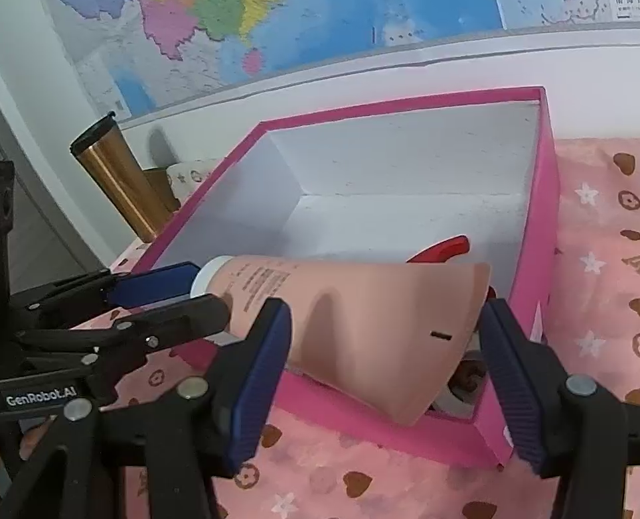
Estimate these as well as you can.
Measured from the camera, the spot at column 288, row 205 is 0.451 meters away.
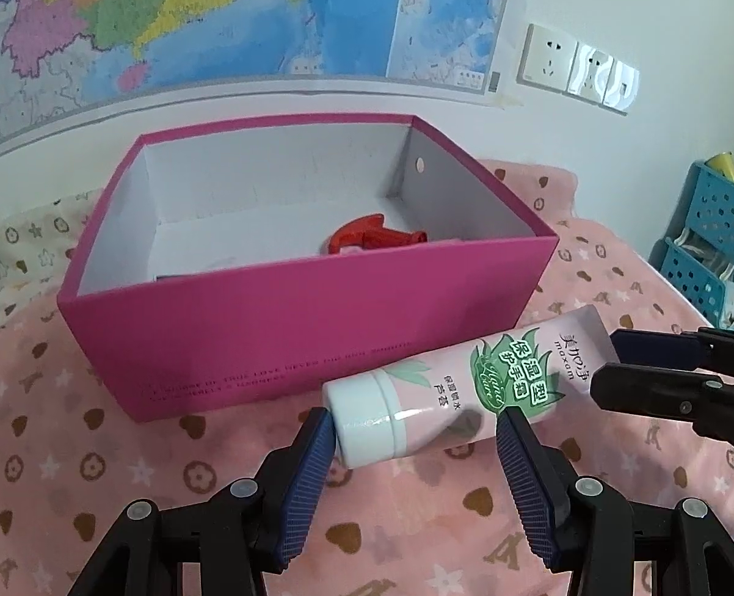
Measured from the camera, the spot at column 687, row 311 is 0.335 meters away.
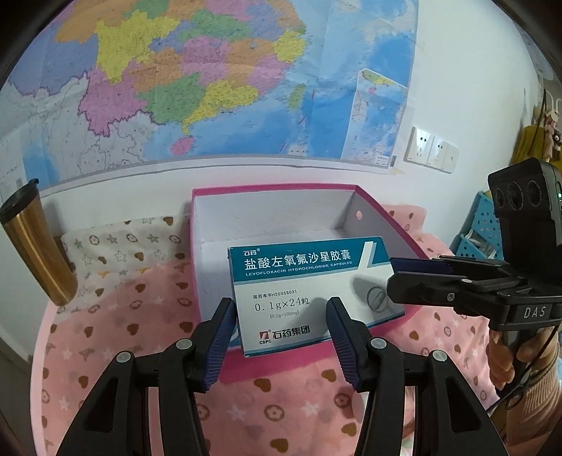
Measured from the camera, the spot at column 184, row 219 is 0.325 meters away.
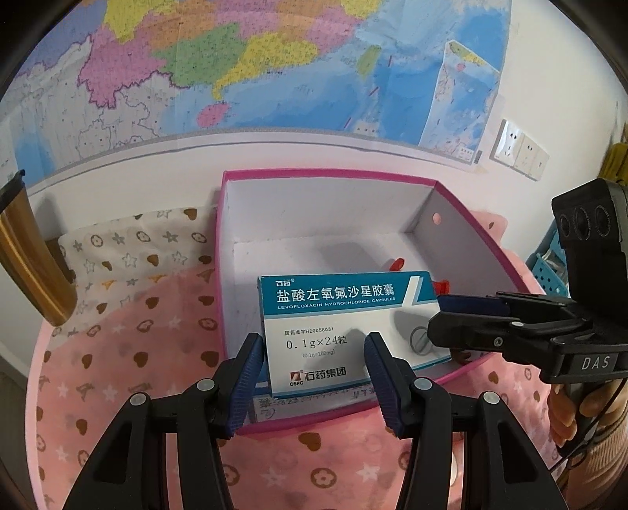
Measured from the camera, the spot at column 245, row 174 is 0.232 meters away.
